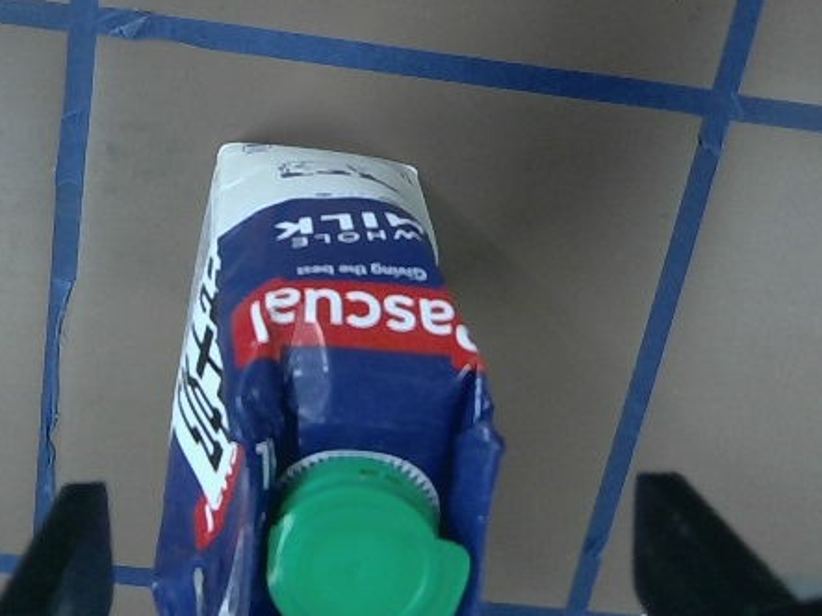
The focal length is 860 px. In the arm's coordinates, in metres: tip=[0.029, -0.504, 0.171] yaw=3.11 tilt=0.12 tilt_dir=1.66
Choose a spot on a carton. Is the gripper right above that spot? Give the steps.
Carton: pixel (325, 372)
Where the gripper would land: (366, 496)
Offset right in the image ≈ -0.007 m
Offset up in the image ≈ 0.023 m
Image right, in the arm's axes = (cos(yaw), sin(yaw)) = (cos(3.11), sin(3.11)) = (-1.000, 0.032)
Image up, in the arm's axes = (-sin(yaw), cos(yaw)) = (-0.032, -1.000)
Move = offset right × image right + offset up × image up = -0.007 × (-1.000, 0.032) + 0.023 × (-0.032, -1.000) = (0.006, -0.023) m
Target = tip + move = (0.029, -0.504) + (0.006, -0.023) = (0.035, -0.527) m
Length of the move = √(0.006² + (-0.023)²) = 0.024 m
Lined up (within 0.02 m)? 0.024 ≥ 0.02, so no
